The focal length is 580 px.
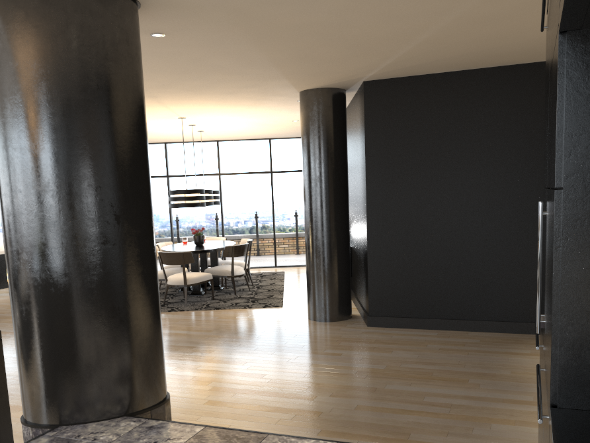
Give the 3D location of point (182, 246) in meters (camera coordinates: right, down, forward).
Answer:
(-1.87, 0.41, 9.79)

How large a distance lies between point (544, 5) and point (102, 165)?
8.03ft

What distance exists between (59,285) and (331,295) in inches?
159

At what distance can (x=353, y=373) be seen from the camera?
4.90m

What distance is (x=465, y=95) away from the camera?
6.14 metres

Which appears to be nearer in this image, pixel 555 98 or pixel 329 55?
pixel 555 98

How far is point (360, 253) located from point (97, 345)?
14.4ft

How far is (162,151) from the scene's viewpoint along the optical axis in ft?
41.3

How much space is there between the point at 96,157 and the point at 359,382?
2.66 metres

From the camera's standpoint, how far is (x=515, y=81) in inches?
235

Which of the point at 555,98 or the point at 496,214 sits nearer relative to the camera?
the point at 555,98

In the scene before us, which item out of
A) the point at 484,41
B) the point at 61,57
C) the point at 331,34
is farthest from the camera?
the point at 484,41

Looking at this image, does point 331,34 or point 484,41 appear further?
point 484,41

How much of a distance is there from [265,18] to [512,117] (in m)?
3.03

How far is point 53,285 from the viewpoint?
339cm

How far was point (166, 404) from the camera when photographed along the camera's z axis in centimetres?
379

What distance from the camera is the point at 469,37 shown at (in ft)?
16.0

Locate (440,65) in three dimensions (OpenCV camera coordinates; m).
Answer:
(1.44, -1.52, 5.91)

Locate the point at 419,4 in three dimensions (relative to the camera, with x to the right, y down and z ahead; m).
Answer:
(0.81, -1.41, 3.97)

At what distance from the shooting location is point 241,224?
12628 millimetres

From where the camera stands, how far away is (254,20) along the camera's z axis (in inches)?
165

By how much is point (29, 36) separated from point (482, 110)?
4354 millimetres

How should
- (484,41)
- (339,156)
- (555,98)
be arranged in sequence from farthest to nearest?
(339,156) → (484,41) → (555,98)
